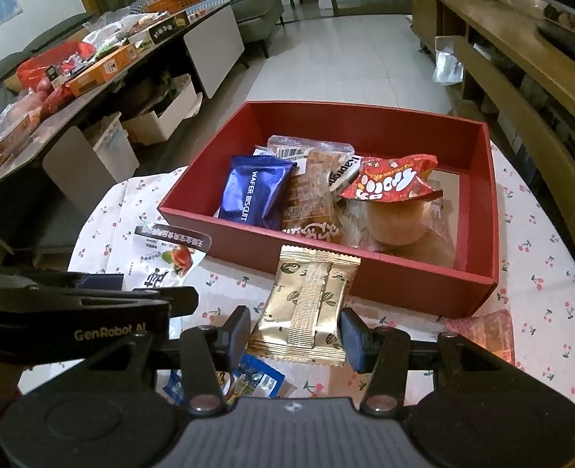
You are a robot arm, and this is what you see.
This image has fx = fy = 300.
Q: Compute the norm of the vector from the point at <361, 311> to the point at <222, 89>. [centimeters]
A: 136.0
Q: I need to know which is nearer the camera, the point at <148, 137> or the point at <396, 25>.
A: point at <148, 137>
Q: Answer this for the image: the point at <222, 89> closer to the camera than the point at <361, 311>?
A: no
Q: Which lies at the greater depth: the point at <374, 230> or the point at <273, 319>?
A: point at <374, 230>
